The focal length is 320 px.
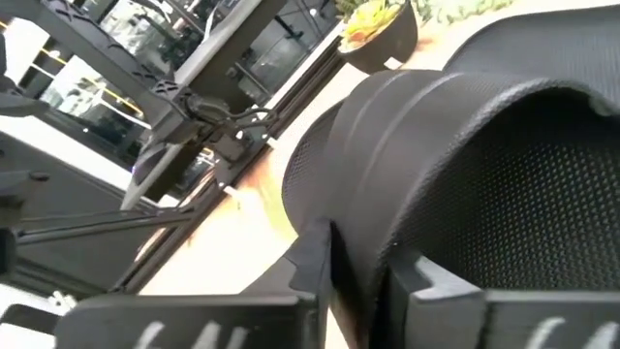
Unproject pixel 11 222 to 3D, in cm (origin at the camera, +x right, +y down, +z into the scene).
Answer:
(-20.5, 3.2, 20.8)

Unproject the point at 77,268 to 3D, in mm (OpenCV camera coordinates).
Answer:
(-442, 172, 571)

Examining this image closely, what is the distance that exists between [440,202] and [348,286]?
0.205 feet

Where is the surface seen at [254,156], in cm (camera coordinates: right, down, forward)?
(-10.5, -3.0, 52.7)

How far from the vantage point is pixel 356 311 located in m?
0.083

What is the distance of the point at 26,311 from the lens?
487mm

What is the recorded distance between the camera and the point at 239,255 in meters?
0.395

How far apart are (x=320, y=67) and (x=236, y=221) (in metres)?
0.305

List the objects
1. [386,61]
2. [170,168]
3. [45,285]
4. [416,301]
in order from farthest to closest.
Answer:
[170,168]
[45,285]
[386,61]
[416,301]

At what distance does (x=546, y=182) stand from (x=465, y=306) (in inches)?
4.09

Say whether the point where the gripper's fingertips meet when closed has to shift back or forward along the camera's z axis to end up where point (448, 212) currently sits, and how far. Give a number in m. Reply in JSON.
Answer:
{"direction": "forward", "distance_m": 0.020}

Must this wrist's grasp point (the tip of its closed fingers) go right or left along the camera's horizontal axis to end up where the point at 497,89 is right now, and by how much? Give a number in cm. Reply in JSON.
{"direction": "right", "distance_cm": 3.1}

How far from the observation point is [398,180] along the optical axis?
0.247ft

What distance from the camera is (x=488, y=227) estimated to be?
0.421ft

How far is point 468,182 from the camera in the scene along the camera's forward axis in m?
0.126

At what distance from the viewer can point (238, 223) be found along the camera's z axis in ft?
1.474

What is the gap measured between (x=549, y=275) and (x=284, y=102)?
0.502 m

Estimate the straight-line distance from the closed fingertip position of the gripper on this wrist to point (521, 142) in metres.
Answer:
0.074

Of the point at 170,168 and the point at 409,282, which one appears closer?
the point at 409,282

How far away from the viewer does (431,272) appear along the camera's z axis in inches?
2.60

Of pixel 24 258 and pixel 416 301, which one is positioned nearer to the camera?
pixel 416 301

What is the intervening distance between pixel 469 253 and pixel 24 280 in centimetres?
65.9

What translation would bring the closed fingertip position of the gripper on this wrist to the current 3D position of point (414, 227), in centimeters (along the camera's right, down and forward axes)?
(2.9, 0.3, 1.9)

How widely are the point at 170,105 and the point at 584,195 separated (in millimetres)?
475

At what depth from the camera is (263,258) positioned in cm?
35.7

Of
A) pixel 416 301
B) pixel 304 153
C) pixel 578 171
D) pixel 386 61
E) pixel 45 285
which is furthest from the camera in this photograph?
pixel 45 285

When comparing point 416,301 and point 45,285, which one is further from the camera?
point 45,285
